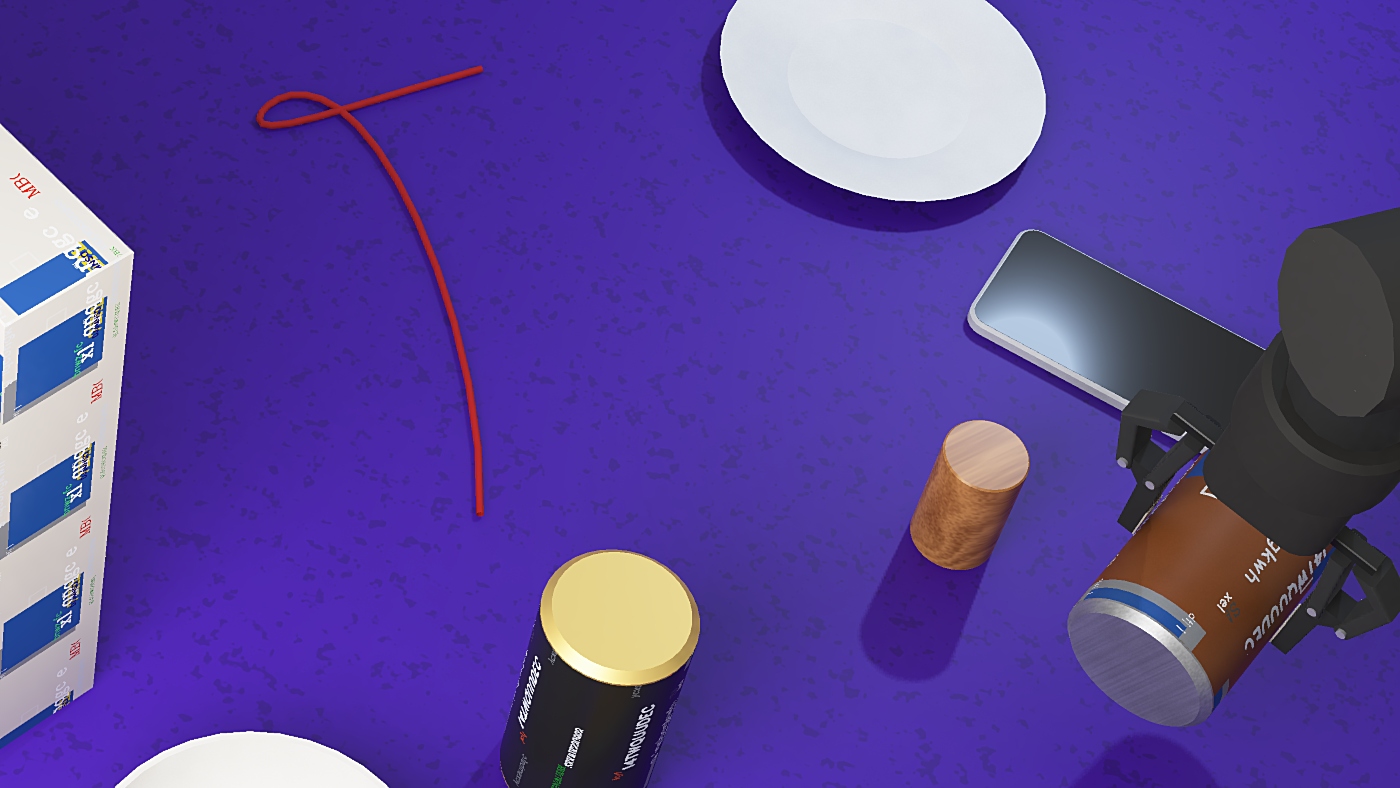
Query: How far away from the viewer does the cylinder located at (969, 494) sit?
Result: 1.51 m
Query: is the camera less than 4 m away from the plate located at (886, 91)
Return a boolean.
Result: True
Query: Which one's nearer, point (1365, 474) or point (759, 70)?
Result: Point (1365, 474)
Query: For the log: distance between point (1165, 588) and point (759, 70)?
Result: 0.42 m
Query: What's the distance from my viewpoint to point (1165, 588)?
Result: 1.41 m
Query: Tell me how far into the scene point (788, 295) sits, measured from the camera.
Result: 1.64 m
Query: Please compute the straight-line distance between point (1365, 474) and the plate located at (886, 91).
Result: 0.51 m
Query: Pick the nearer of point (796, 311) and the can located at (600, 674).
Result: The can located at (600, 674)
